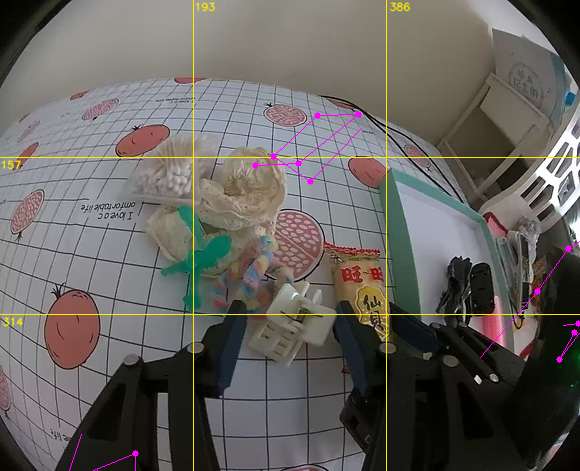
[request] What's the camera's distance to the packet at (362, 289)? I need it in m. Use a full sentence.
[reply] The packet at (362, 289) appears at a camera distance of 0.152 m.
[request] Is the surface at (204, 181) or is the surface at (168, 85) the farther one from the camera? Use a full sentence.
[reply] Of the surface at (204, 181) and the surface at (168, 85), the one with the larger depth is the surface at (168, 85).
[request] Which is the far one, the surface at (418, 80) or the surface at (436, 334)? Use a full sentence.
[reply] Of the surface at (418, 80) and the surface at (436, 334), the one with the larger depth is the surface at (418, 80).
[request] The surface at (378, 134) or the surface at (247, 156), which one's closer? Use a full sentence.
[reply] In the comparison between the surface at (247, 156) and the surface at (378, 134), the closer to the camera is the surface at (247, 156).
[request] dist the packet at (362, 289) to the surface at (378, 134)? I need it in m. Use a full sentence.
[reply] The straight-line distance between the packet at (362, 289) and the surface at (378, 134) is 0.316 m.
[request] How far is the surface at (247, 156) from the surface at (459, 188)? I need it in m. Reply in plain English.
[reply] Straight-line distance, the surface at (247, 156) to the surface at (459, 188): 0.434 m.
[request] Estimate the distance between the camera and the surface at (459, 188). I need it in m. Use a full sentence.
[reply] The surface at (459, 188) lies at roughly 0.351 m from the camera.
